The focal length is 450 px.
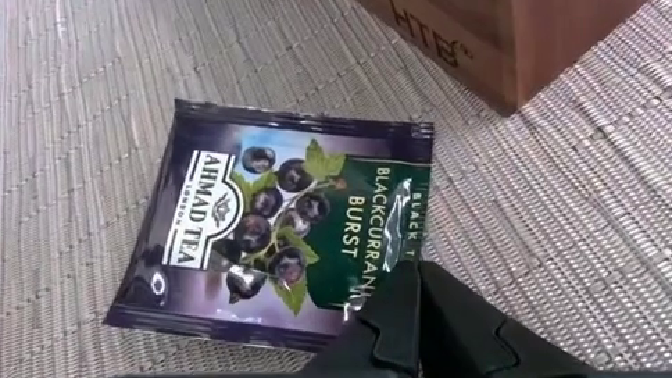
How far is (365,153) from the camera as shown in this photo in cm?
12.6

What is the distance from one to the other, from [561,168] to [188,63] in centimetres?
14.5

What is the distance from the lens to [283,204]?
125 millimetres

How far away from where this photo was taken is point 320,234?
11.9cm

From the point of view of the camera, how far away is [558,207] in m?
0.107

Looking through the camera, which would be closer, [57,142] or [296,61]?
[296,61]

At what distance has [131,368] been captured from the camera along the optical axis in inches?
5.29

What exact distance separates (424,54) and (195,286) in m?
0.097

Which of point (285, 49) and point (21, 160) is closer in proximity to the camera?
point (285, 49)

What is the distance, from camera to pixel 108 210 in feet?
0.546

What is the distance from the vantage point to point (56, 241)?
0.556 feet

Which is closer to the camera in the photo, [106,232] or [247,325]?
[247,325]

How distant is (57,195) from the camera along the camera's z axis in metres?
0.181

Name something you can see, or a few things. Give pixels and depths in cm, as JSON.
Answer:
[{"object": "grey woven mat", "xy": [594, 200], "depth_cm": 10.4}, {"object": "dark Ahmad blackcurrant tea sachet", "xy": [275, 228], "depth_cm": 12.3}]

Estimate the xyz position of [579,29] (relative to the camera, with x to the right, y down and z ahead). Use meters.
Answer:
(0.065, -0.042, 0.114)

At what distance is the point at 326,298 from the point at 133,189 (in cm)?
9.1

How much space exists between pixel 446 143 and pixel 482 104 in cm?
1.6

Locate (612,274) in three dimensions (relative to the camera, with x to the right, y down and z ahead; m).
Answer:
(0.063, 0.019, 0.096)
